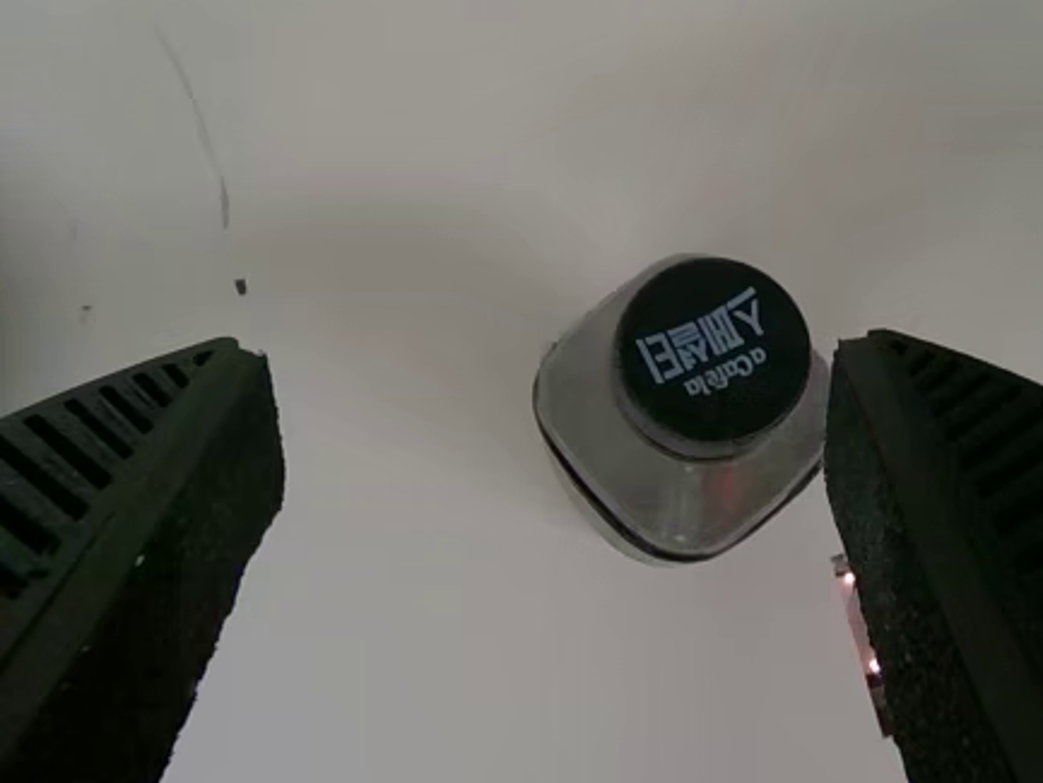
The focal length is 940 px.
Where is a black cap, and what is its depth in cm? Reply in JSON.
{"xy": [716, 352], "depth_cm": 18.4}
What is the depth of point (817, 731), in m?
0.314
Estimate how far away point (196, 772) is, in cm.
30.4
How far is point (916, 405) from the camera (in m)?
0.104
